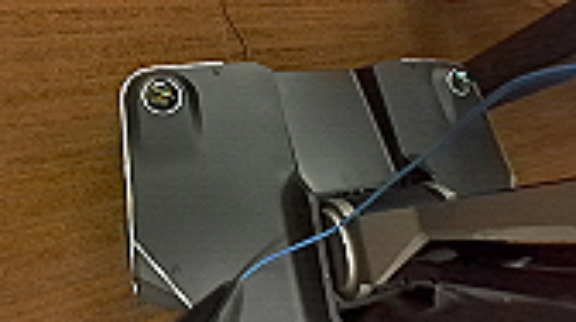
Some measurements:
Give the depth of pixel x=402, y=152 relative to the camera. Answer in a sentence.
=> The distance between the lens and pixel x=402, y=152 is 0.519 m.
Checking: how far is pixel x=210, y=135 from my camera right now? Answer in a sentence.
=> Pixel x=210, y=135 appears at a camera distance of 0.434 m.
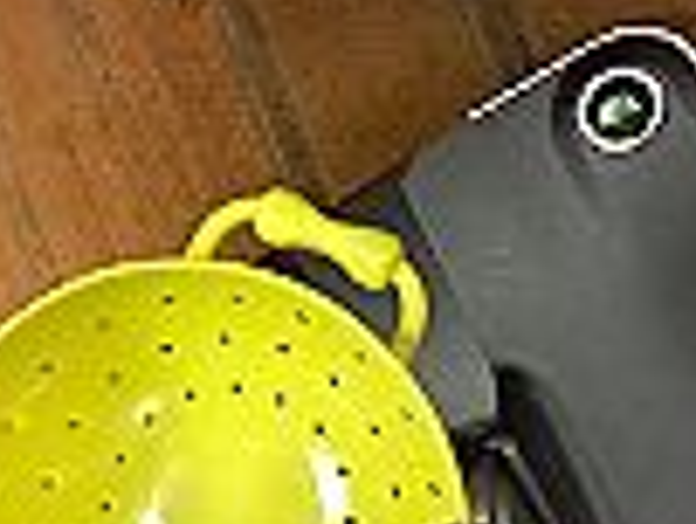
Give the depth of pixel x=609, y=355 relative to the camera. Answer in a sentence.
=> The distance between the lens and pixel x=609, y=355 is 0.432 m.
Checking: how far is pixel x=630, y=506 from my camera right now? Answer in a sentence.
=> Pixel x=630, y=506 appears at a camera distance of 0.430 m.
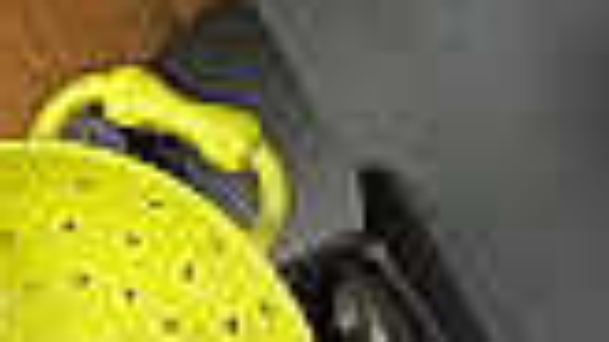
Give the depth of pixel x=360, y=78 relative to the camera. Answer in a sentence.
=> The distance between the lens and pixel x=360, y=78 is 0.496 m.
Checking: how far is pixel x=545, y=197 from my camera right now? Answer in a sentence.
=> Pixel x=545, y=197 appears at a camera distance of 0.458 m.
